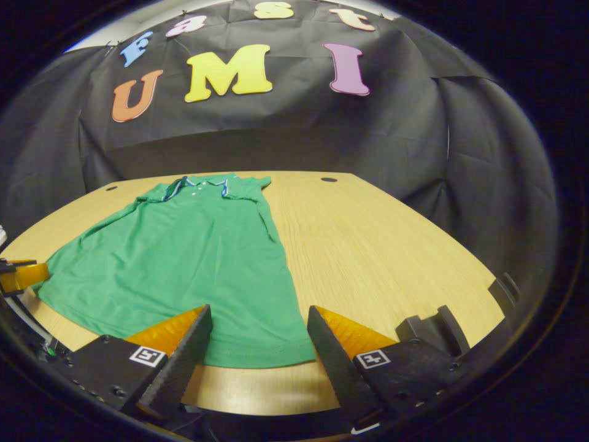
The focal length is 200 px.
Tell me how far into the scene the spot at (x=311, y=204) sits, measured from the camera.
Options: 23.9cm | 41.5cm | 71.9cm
41.5cm
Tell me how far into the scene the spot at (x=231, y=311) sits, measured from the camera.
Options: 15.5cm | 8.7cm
15.5cm
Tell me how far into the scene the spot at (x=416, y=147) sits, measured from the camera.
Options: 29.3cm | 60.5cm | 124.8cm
60.5cm
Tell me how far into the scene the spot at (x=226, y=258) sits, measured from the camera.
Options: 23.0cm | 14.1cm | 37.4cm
23.0cm
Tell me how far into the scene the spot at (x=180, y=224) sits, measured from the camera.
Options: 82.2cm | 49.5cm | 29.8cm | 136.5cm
29.8cm
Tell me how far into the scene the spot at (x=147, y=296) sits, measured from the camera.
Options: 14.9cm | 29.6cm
14.9cm
